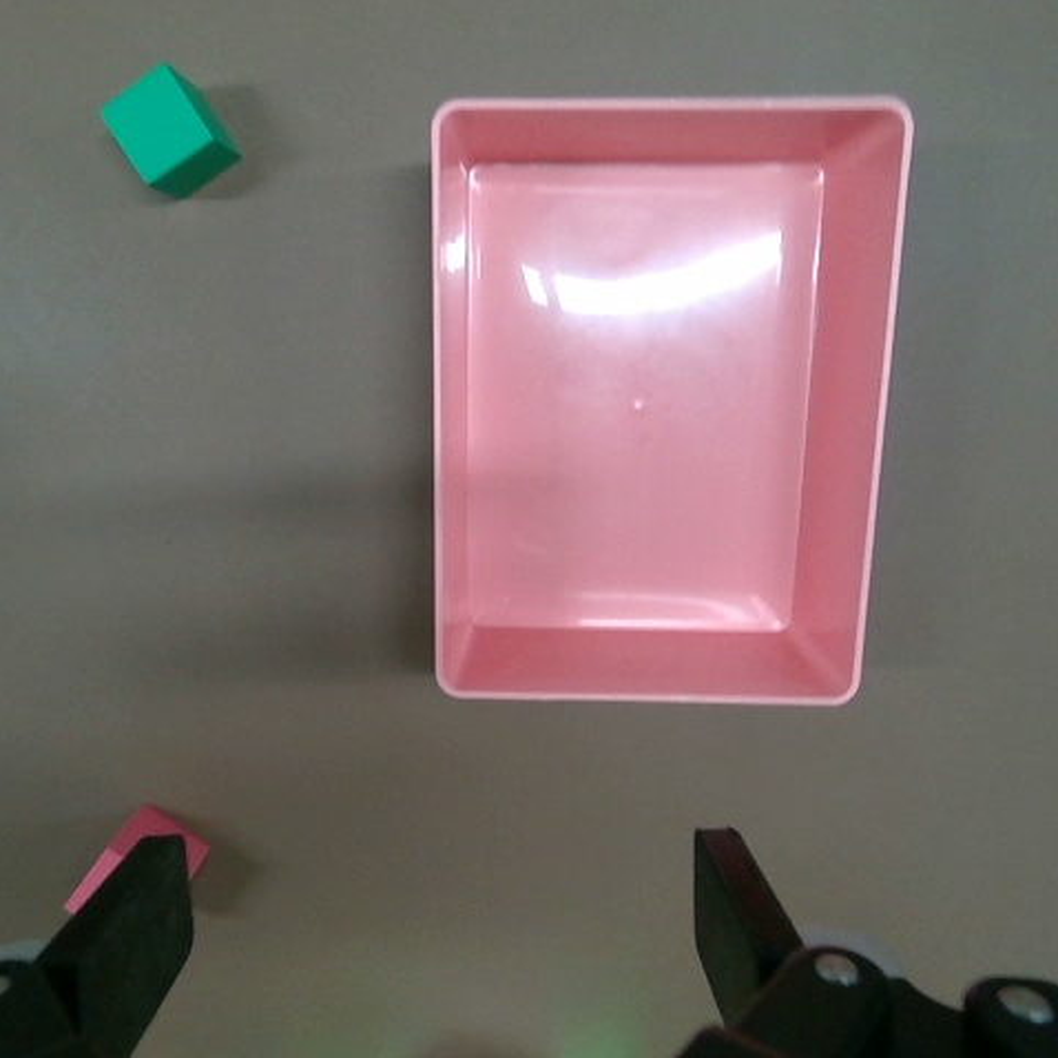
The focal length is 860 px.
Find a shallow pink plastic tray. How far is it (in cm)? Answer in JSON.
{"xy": [667, 273], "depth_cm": 53.6}
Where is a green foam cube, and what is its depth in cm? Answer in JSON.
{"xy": [162, 118], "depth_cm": 48.2}
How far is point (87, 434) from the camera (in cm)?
57.6
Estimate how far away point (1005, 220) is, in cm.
52.1
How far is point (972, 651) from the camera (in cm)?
58.2
